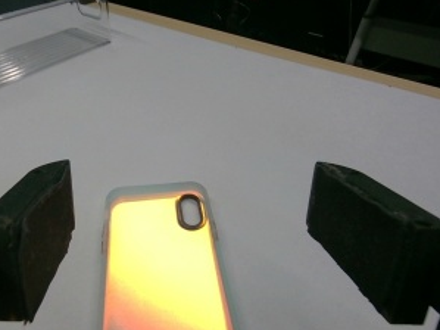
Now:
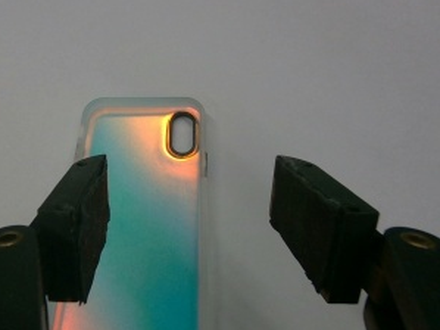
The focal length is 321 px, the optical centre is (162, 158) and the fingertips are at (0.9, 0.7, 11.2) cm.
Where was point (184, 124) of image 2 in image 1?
[191, 203]
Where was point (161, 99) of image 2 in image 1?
[168, 185]
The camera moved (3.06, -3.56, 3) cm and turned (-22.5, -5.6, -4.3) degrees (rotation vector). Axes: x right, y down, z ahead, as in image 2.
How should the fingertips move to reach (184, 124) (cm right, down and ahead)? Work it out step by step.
In image 1: (191, 203)
Lens distortion: small
Corrected for the turn = (191, 203) rotated by (22.5, 5.6, 4.3) degrees = (226, 78)
Parallax in y = 78 - 124 = -46 px
Pixels from centre = 78 - 158 = -80 px
Depth = (focal length * move down - pixels from centre * move ahead) / parallax = (321 * (-3.56) - (-80) * 3) / (-46) = (-1142.76 - (-240)) / (-46) = -902.76 / (-46) = 19.6 cm
Right of the camera = (x - centre x) * depth / focal length = (184 - 162) * 19.6 / 321 = 1.3 cm
Down from the camera = (y - centre y) * depth / focal length = (124 - 158) * 19.6 / 321 = -2.1 cm
Offset = (right, down, depth) - fingertips = (1.3, -2.1, 19.6) - (0.9, 0.7, 11.2) = (0.4, -2.8, 8.4) cm
Is that point where the fingertips would close? no
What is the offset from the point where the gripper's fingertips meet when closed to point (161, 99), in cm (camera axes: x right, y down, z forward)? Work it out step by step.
In image 1: (168, 185)
Lens distortion: small
Corrected for the turn = (168, 185) rotated by (22.5, 5.6, 4.3) degrees = (204, 57)
Parallax in x = 204 - 161 = 43 px
Pixels from centre = 204 - 162 = 42 px
Depth = (focal length * move right - pixels from centre * move ahead) / parallax = (321 * 3.06 - 42 * 3) / 43 = (982.26 - 126) / 43 = 856.26 / 43 = 19.9 cm
Right of the camera = (x - centre x) * depth / focal length = (161 - 162) * 19.9 / 321 = -0.1 cm
Down from the camera = (y - centre y) * depth / focal length = (99 - 158) * 19.9 / 321 = -3.7 cm
Offset = (right, down, depth) - fingertips = (-0.1, -3.7, 19.9) - (0.9, 0.7, 11.2) = (-1.0, -4.4, 8.7) cm
Is that point where the fingertips would close? no
